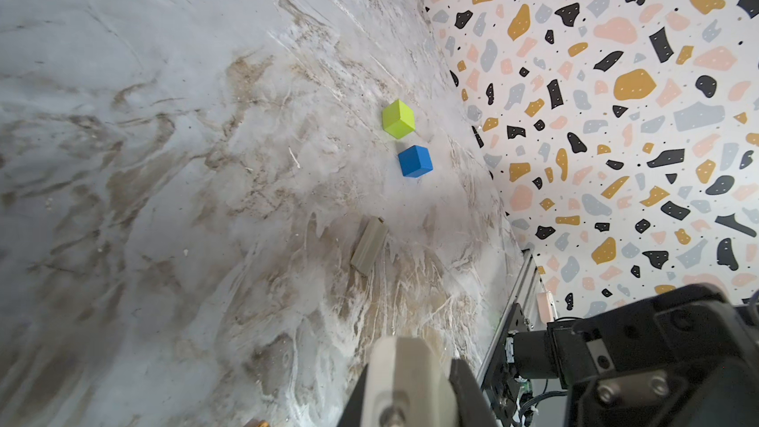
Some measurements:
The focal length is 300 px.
Operator: Tell me the width of the green cube at (397, 116) in the real world.
Robot: 42 mm
Operator: What's the length of the vector from the green cube at (397, 116) to the blue cube at (415, 163)?
Robot: 58 mm
Operator: Looking at this photo, what's the depth of the green cube at (397, 116)?
Robot: 373 mm
